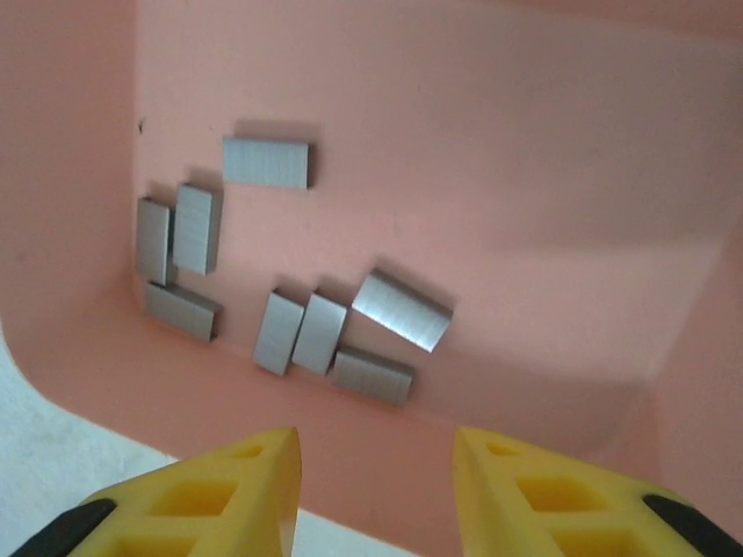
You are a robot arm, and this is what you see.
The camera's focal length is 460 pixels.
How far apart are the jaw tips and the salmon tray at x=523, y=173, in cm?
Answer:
7.8 centimeters
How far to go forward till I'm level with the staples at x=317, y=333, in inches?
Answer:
2.1 inches
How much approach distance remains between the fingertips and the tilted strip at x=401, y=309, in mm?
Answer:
47 millimeters
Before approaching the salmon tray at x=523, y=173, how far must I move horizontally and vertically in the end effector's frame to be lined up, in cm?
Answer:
right 3.9 centimeters; up 4.5 centimeters
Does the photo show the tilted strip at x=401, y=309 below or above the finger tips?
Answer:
above
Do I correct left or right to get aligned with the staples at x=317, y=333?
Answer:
left
